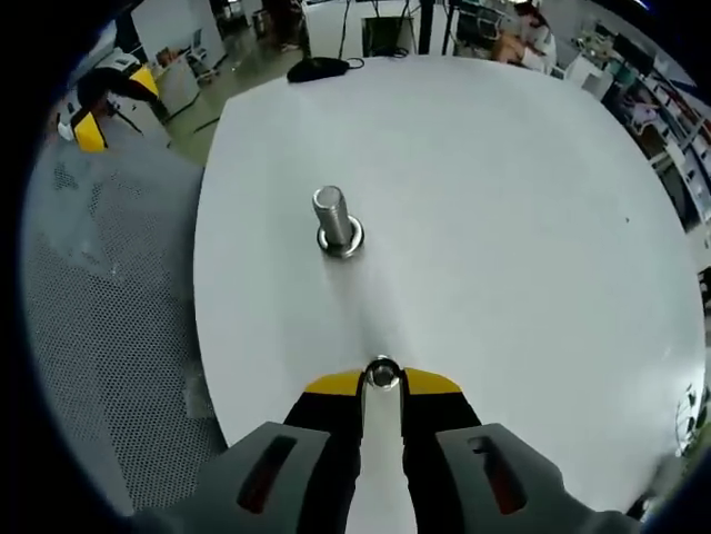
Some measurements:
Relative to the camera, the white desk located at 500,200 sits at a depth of 215 millimetres.
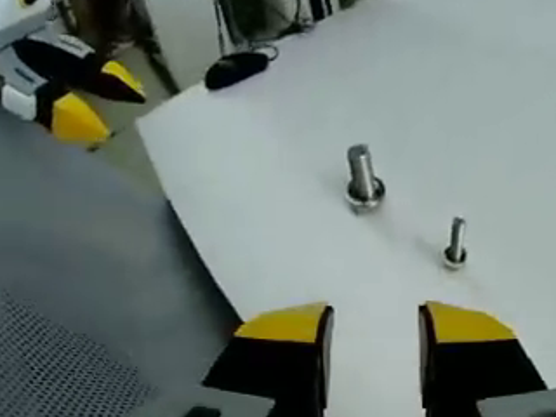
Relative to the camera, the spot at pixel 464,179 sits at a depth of 329 millimetres.
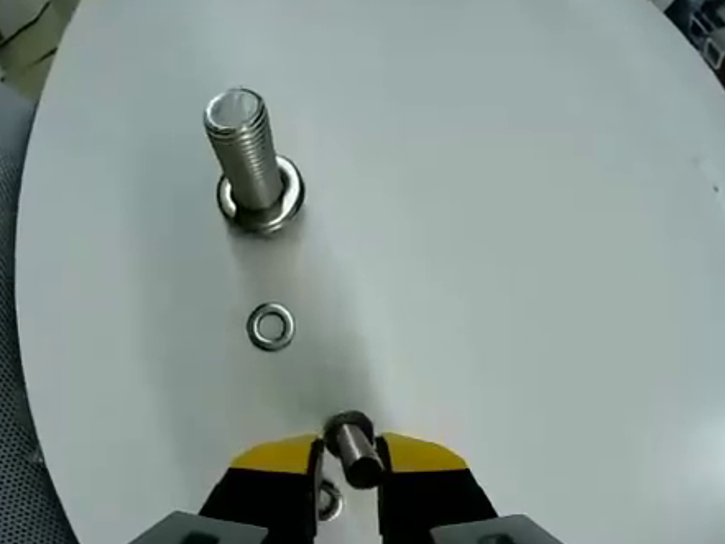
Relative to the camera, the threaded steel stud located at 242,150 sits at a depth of 98 millimetres.
